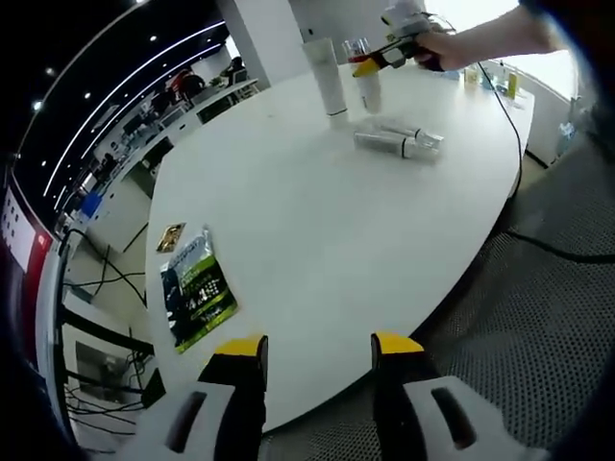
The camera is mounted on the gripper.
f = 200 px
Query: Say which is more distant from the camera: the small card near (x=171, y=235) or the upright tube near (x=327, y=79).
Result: the small card
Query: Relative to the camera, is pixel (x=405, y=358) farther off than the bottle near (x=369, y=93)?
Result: nope
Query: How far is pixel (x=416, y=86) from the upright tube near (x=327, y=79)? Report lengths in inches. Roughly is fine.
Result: 17 in
